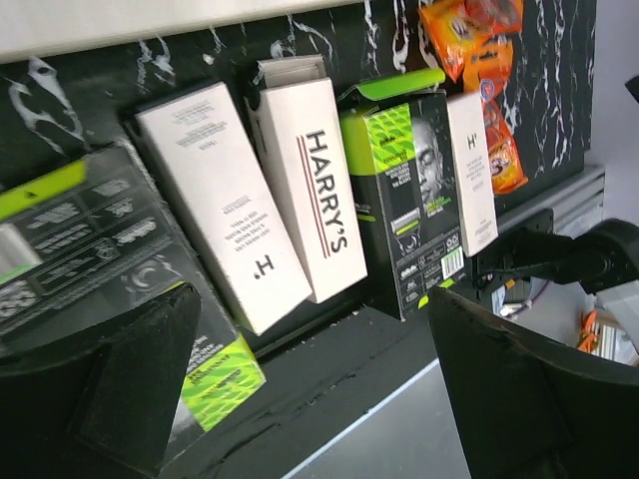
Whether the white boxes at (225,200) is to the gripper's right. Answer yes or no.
No
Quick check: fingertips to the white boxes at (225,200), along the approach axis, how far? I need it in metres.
0.101 m or so.
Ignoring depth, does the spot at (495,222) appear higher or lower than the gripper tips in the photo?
In the photo, the spot at (495,222) appears higher than the gripper tips.
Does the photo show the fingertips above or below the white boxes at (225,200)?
The fingertips appear below the white boxes at (225,200) in the photo.
